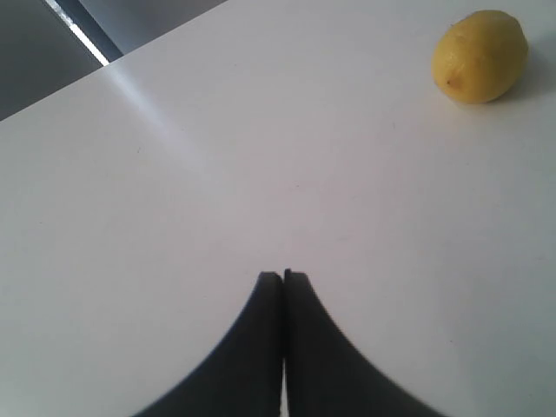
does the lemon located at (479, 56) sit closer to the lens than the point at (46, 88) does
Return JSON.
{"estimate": true}
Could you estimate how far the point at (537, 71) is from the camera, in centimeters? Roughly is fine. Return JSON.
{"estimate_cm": 30}
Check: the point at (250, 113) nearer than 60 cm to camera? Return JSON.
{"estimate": true}
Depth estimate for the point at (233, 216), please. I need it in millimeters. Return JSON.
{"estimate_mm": 340}
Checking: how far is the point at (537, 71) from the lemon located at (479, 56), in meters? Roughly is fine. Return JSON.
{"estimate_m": 0.06}
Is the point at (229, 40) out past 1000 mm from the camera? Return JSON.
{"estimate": false}
